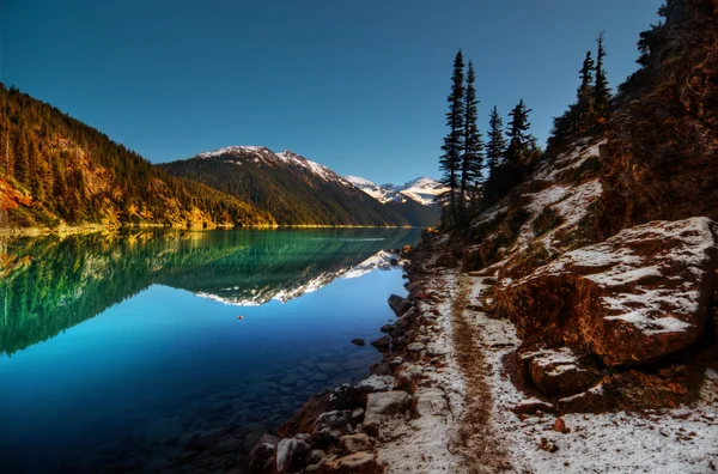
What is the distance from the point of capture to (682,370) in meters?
7.48

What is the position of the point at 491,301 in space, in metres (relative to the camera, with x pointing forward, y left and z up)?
(17.73, -7.41, -3.59)

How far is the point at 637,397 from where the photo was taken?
737cm

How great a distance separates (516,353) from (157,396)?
13.2 m

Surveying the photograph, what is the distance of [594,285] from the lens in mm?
9883

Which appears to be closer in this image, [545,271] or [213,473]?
[213,473]

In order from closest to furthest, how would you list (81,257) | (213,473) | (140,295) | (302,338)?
1. (213,473)
2. (302,338)
3. (140,295)
4. (81,257)

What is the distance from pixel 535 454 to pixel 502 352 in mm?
5594

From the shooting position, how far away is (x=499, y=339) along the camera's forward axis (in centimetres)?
1307

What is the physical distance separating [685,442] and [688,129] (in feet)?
39.0

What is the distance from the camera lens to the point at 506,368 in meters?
10.7

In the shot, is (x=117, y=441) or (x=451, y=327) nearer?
(x=117, y=441)

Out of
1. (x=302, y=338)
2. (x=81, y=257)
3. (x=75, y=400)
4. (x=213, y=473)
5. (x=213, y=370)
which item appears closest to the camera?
(x=213, y=473)

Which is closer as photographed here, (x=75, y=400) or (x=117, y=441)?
(x=117, y=441)

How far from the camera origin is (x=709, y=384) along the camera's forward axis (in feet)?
23.1

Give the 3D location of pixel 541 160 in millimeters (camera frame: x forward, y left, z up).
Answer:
(38406, -22135, 9217)

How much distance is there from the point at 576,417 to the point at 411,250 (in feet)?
175

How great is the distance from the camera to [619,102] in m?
17.2

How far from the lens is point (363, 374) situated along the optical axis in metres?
14.2

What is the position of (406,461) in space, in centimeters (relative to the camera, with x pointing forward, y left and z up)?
(689, -103, -488)

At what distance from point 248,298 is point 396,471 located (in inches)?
916

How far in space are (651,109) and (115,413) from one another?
23312mm

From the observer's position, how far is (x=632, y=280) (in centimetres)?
930
